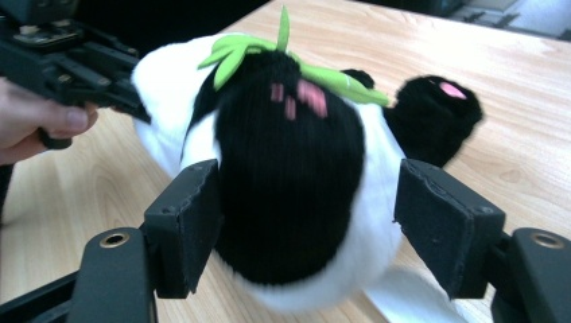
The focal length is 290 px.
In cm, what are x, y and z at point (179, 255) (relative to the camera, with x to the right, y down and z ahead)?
(-2.4, 2.2, 6.8)

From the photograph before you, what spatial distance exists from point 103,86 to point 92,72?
0.021 meters

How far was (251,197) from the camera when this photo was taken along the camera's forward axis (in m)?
0.123

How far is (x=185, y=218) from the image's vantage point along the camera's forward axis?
0.069m

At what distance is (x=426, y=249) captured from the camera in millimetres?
82

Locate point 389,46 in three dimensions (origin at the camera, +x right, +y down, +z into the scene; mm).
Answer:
(138, -150, 382)

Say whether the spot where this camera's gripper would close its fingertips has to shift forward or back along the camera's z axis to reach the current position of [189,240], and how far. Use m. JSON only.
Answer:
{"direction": "back", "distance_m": 0.041}

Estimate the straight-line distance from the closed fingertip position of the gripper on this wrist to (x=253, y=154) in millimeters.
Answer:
25

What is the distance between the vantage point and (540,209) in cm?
20.9

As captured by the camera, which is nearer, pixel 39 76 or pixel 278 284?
pixel 278 284

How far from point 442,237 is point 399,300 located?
0.146m

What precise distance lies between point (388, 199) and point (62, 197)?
0.395 metres

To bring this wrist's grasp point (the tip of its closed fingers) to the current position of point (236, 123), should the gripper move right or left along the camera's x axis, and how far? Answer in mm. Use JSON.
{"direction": "left", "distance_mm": 30}

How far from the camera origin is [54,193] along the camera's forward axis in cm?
37.1

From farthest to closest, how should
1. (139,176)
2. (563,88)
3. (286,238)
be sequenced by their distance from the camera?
(139,176), (563,88), (286,238)

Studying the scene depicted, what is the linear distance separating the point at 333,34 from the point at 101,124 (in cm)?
38.1

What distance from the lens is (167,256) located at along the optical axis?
6.8 centimetres

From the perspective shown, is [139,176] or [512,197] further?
[139,176]

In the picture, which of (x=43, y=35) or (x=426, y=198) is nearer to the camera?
(x=426, y=198)

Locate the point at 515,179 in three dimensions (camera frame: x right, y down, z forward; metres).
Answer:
(0.180, 0.015, 0.227)

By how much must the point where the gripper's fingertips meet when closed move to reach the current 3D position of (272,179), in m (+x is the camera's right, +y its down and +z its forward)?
(-0.014, 0.001, 0.007)

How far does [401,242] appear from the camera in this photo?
0.220m

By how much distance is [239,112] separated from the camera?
0.128 m

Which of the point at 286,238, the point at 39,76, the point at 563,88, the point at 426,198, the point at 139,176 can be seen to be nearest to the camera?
the point at 426,198

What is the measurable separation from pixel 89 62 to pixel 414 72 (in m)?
0.325

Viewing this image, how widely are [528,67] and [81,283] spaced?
0.393 meters

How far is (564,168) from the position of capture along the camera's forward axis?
22.2 centimetres
